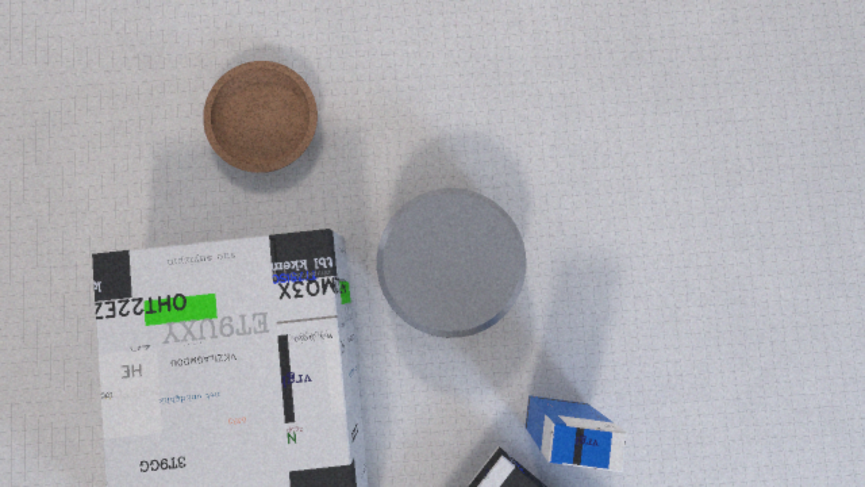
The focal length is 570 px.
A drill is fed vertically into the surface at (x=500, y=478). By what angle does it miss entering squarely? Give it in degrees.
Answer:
0
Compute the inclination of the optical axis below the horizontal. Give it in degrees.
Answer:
85
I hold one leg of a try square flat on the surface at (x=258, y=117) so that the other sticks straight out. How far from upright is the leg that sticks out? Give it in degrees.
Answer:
0
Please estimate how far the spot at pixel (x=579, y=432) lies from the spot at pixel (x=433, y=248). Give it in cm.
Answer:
12
